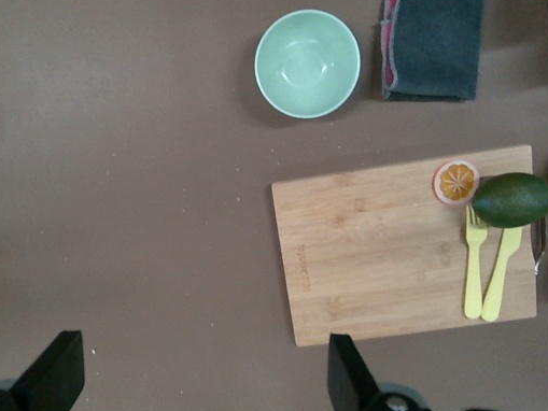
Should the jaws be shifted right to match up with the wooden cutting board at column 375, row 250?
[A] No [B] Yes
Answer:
B
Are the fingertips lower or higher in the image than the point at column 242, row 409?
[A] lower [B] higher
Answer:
B
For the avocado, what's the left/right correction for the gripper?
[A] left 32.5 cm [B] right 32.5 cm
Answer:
B
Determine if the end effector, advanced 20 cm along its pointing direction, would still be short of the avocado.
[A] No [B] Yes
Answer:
B
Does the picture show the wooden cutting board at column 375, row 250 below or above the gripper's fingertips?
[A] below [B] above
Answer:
B
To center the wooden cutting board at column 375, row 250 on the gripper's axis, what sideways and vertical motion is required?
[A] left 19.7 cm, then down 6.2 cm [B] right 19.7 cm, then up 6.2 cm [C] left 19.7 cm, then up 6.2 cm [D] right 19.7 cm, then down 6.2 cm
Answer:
D
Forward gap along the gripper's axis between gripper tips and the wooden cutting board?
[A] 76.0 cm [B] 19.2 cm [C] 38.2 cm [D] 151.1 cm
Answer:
C
